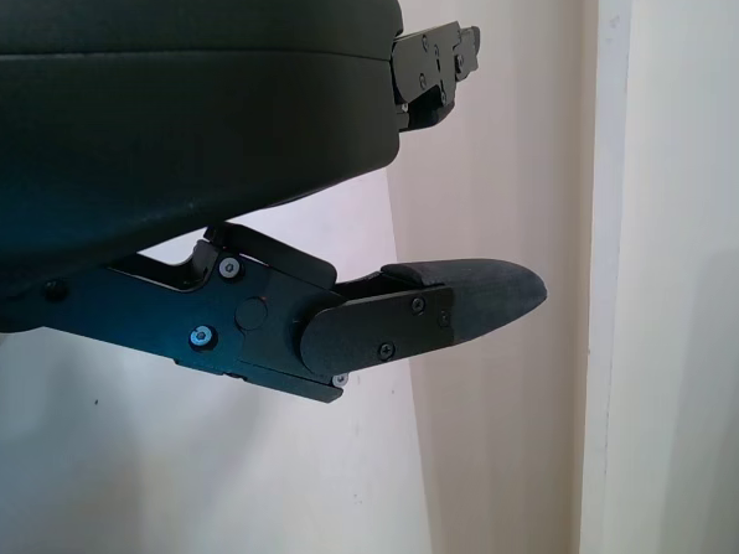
what is distance of point <53, 500> to the camera
a: 0.17 m
b: 0.05 m
c: 0.11 m
d: 0.08 m
a
Find the real distance, not the image one, between point <88, 540> and point <68, 477>.
a: 0.05 m
b: 0.03 m
c: 0.10 m
b
please estimate depth for point <65, 548>
a: 1.42 m
b: 0.71 m
c: 0.17 m
d: 0.35 m
c
